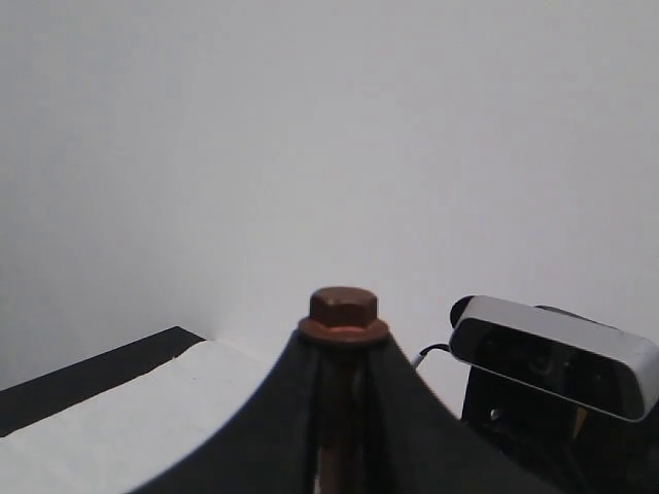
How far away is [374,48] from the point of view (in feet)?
2.104

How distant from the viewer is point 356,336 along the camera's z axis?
0.104 metres

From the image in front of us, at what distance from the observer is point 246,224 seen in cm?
75.5

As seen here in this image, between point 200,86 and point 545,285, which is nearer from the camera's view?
point 545,285

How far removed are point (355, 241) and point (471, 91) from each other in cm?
23.9

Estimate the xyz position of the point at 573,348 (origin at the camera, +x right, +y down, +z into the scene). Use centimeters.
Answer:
(8.7, 4.4, 18.4)

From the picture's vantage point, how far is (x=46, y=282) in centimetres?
94.1

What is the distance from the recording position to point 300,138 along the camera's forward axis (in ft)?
2.300

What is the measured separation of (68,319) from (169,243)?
0.927 feet

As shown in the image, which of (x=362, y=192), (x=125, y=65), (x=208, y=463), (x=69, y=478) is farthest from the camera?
(x=125, y=65)

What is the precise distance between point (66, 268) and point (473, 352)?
0.885 meters

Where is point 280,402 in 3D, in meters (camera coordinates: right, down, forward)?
(-0.008, 0.029, 0.083)

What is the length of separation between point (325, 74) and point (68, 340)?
2.228ft

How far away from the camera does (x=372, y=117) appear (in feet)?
2.147

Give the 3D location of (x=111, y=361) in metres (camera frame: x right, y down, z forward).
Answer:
(-0.296, 0.185, 0.694)

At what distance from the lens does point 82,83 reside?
84.8 centimetres

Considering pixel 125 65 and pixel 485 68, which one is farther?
pixel 125 65

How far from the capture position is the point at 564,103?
559 mm

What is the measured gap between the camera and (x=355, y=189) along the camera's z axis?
677 mm

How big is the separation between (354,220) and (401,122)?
142 millimetres

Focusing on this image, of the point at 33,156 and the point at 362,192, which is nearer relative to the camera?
the point at 362,192

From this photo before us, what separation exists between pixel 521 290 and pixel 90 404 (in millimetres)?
523

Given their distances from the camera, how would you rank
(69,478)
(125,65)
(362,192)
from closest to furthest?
(69,478) < (362,192) < (125,65)
